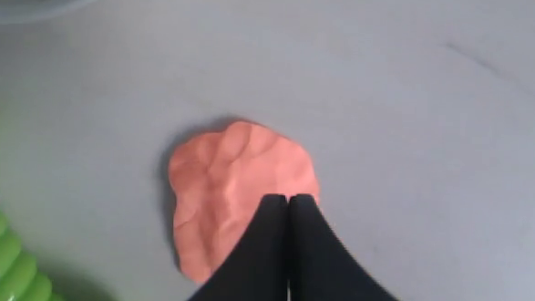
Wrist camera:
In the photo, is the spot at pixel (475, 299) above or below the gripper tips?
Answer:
below
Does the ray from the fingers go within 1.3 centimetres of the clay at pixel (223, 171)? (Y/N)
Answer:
N
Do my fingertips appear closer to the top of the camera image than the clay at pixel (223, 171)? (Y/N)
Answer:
N
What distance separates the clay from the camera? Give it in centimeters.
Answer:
18.5 centimetres
